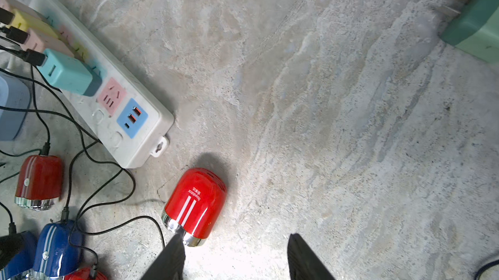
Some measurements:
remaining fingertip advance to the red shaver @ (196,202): 8.3cm
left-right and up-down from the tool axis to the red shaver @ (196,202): 3.8cm left / 5.6cm down
